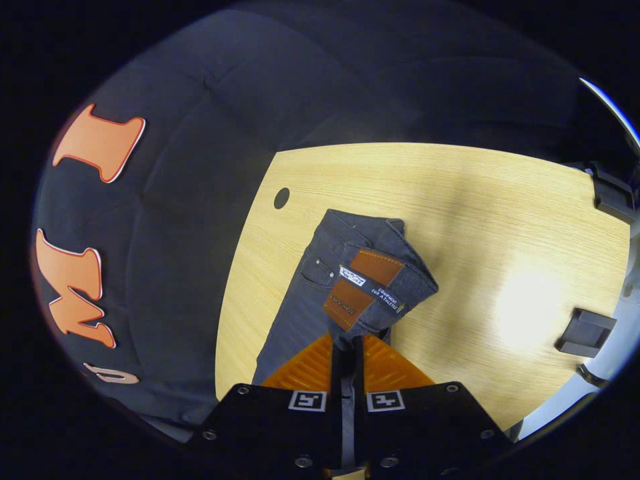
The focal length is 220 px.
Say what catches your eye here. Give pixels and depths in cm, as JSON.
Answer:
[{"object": "jeans", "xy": [377, 281], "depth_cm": 13.2}, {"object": "table", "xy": [483, 221], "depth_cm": 20.5}]

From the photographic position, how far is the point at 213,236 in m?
0.484

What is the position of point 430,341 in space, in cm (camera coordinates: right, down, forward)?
(13.1, 14.1, 20.7)

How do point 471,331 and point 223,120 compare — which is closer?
point 471,331

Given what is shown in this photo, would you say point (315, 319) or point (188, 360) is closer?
point (315, 319)

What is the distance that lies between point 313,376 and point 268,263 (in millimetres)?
383

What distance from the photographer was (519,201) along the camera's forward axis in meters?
0.171

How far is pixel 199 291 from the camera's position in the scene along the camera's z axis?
48.8cm

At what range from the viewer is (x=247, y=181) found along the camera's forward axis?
496 mm

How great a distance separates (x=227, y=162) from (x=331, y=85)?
347mm

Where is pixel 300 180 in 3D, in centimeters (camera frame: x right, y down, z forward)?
(-4.6, -15.1, 46.0)

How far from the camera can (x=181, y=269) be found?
0.433 m

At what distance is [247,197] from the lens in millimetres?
510

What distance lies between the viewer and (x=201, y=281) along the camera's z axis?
0.487 m

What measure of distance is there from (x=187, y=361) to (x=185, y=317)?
24.6 cm

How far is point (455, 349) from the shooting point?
18.3cm

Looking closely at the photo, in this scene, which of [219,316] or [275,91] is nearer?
[275,91]

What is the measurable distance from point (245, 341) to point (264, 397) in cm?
48.0
